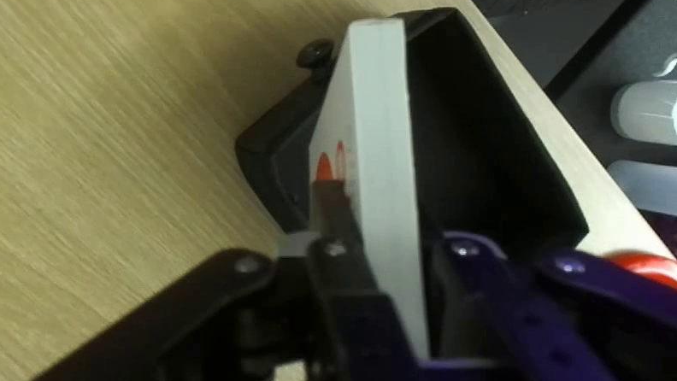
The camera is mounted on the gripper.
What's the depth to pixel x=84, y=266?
357 mm.
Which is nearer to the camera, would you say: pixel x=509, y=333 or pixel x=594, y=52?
Pixel x=509, y=333.
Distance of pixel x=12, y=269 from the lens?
342 mm.
